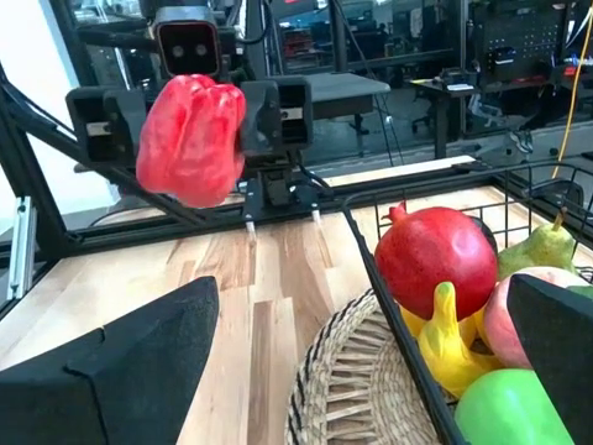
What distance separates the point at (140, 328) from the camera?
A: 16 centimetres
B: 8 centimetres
B
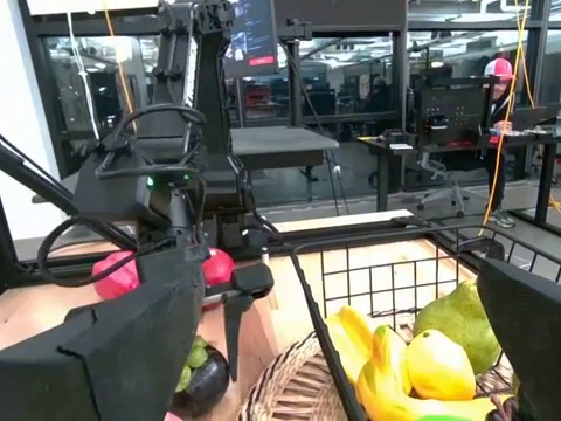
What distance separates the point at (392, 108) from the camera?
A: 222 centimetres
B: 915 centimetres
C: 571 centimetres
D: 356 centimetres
D
